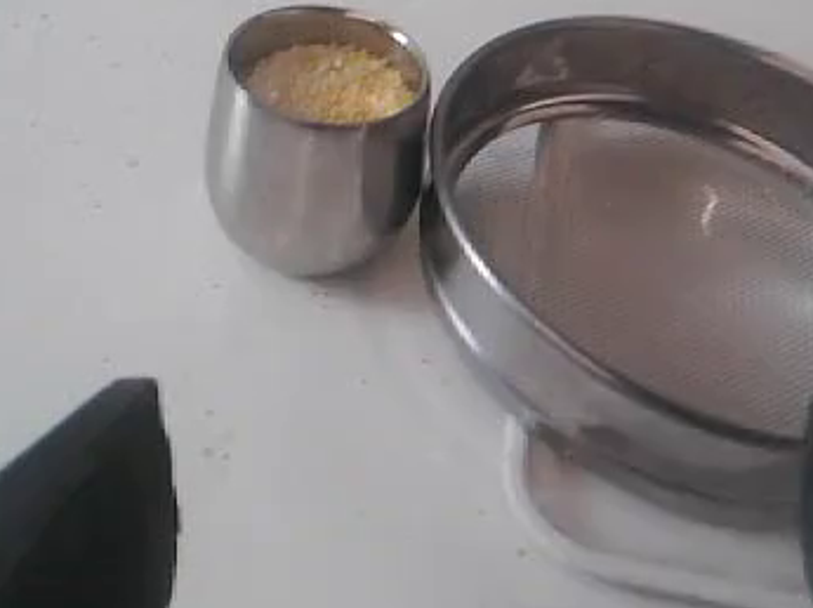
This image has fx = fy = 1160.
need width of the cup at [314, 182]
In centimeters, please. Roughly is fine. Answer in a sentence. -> The true width of the cup at [314, 182] is 7 centimeters.
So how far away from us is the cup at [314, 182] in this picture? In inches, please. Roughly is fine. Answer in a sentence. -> From where the picture was taken, the cup at [314, 182] is about 15 inches away.
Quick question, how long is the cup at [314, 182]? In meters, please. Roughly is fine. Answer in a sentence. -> The length of the cup at [314, 182] is about 0.10 meters.
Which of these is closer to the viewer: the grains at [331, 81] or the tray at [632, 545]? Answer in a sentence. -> Comparing how far the grains at [331, 81] and the tray at [632, 545] are from the camera, the nearer is the tray.
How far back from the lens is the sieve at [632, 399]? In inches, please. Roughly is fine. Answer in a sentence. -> Along the camera's viewing axis, the sieve at [632, 399] is 13 inches out.
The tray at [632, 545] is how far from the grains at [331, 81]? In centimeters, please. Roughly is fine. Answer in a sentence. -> In the real scene, the grains at [331, 81] and the tray at [632, 545] are separated by 18 centimeters, point to point.
